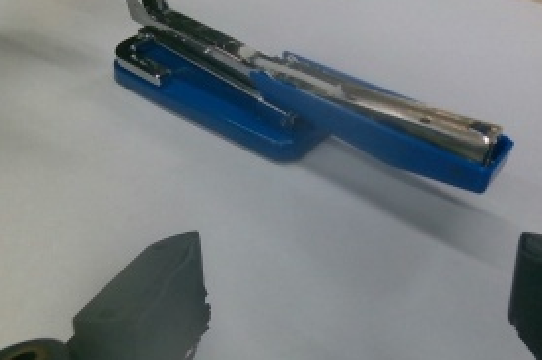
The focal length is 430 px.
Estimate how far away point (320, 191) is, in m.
0.188
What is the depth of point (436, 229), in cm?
17.4
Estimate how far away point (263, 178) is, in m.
0.193
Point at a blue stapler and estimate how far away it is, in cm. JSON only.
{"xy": [274, 101], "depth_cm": 19.4}
